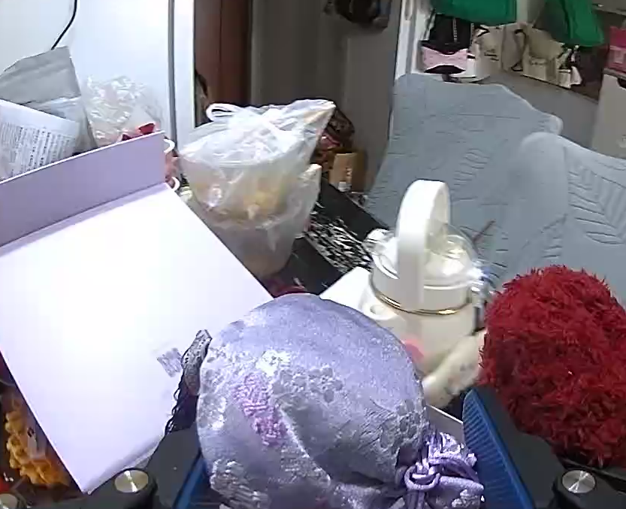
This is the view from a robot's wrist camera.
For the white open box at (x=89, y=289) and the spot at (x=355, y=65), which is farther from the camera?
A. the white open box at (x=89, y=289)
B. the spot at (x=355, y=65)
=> B. the spot at (x=355, y=65)
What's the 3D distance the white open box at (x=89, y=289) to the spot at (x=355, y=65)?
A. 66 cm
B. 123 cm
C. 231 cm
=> C. 231 cm
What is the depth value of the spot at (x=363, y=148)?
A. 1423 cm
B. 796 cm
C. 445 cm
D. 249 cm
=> D. 249 cm
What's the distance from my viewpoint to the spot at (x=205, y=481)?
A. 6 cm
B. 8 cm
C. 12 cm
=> B. 8 cm
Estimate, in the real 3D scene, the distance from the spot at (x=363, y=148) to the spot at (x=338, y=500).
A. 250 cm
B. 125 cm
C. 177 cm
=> A. 250 cm
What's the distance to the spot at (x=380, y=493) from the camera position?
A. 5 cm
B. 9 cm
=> B. 9 cm
